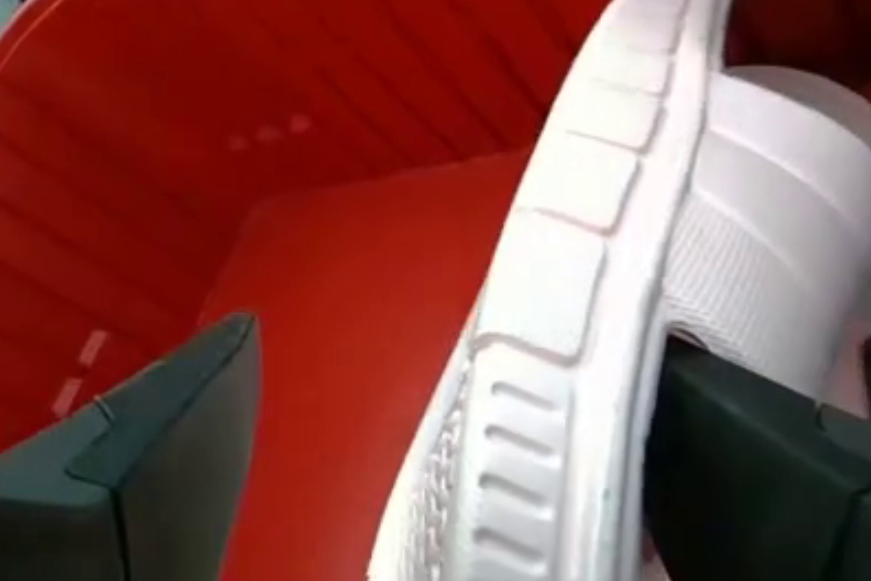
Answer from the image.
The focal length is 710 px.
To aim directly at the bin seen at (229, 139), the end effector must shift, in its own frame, down.
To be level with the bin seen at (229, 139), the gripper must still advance 34.4 cm.
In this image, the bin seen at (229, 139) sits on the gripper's left.
